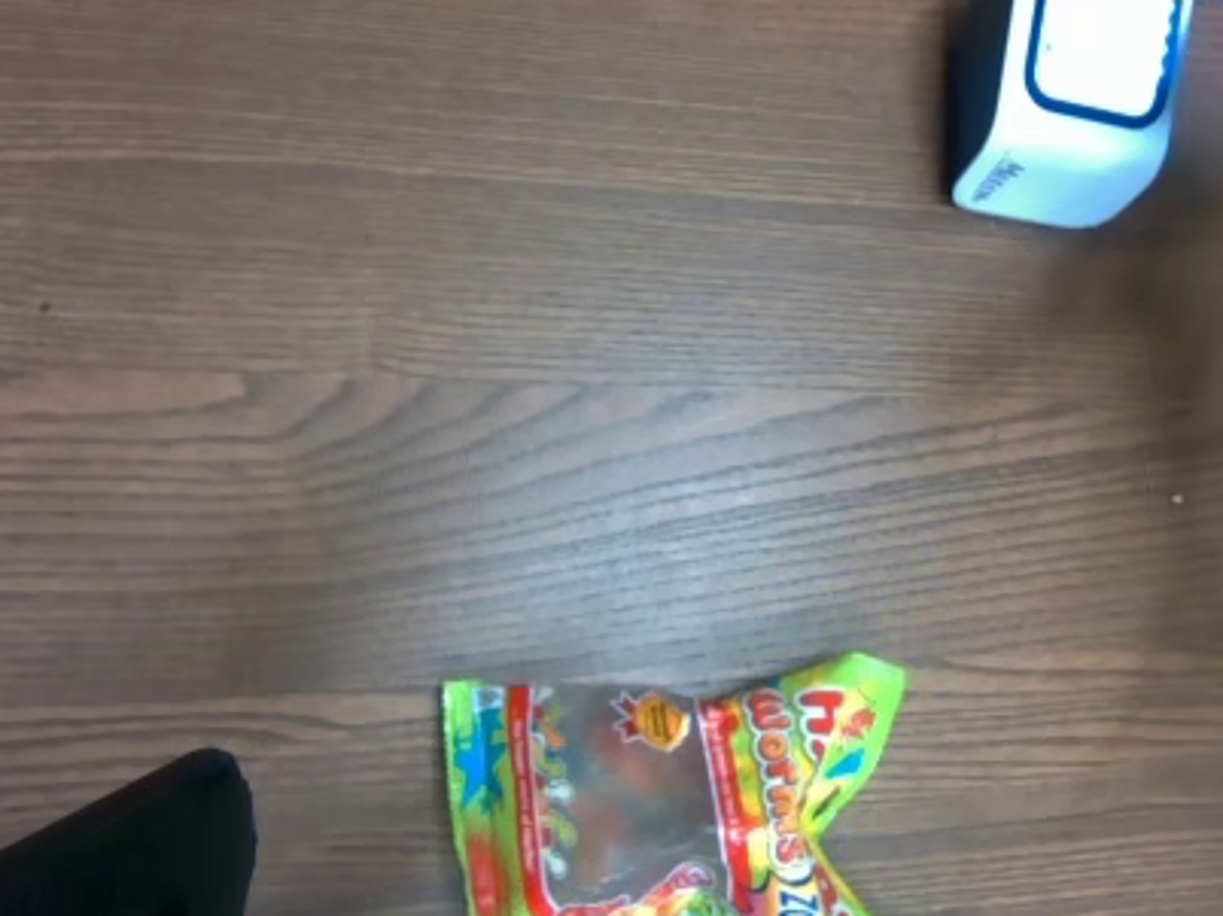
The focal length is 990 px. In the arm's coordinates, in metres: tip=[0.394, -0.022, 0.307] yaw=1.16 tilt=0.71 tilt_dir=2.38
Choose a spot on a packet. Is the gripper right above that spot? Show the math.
Packet: at (649, 801)
Going straight down, the gripper lands at: (527, 697)
Gap right in the image ≈ 0.044 m
Gap up in the image ≈ -0.035 m
Image right, in the arm's axes = (cos(yaw), sin(yaw)) = (cos(1.16), sin(1.16)) = (0.399, 0.917)
Image up, in the arm's axes = (-sin(yaw), cos(yaw)) = (-0.917, 0.399)
Move = gap right × image right + gap up × image up = 0.044 × (0.399, 0.917) + (-0.035) × (-0.917, 0.399) = (0.050, 0.026) m
New position = tip + move = (0.394, -0.022) + (0.050, 0.026) = (0.444, 0.004) m
Distance to move = √(0.050² + 0.026²) = 0.056 m
Lined up (within 0.02 m)? 0.056 ≥ 0.02, so no
